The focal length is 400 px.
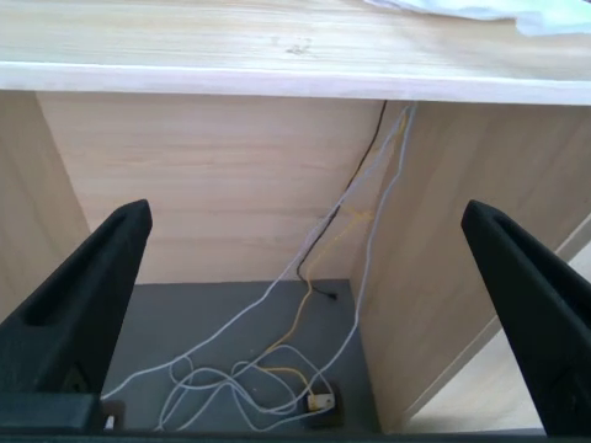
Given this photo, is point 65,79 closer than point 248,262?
Yes

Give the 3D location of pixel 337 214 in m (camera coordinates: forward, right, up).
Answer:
(1.122, 0.118, 0.016)

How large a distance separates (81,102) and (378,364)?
3.121 feet

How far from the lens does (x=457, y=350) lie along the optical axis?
71.2cm

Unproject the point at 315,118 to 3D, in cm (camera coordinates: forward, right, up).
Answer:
(89.8, 4.6, 22.4)

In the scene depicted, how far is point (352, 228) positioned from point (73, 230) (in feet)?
2.390

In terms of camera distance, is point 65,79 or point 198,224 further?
point 198,224

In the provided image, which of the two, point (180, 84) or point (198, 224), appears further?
point (198, 224)

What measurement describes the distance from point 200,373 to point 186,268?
12.20 inches

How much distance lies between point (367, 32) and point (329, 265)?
101.6cm

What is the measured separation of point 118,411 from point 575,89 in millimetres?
1154

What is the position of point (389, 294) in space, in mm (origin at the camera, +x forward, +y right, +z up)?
(1006, 233, -183)

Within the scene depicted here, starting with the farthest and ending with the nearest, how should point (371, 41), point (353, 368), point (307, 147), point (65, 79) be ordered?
1. point (353, 368)
2. point (307, 147)
3. point (371, 41)
4. point (65, 79)

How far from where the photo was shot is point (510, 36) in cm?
31.7

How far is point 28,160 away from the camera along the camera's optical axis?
75.8cm

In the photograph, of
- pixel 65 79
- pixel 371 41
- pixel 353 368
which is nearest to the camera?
pixel 65 79

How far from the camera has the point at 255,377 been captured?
1129 millimetres

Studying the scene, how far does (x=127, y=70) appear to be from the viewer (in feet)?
0.763

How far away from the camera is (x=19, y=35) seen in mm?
256

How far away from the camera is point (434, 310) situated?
0.789m

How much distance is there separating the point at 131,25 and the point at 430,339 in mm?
748

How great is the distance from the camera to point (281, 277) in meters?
1.313

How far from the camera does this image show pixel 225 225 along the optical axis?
1113 millimetres
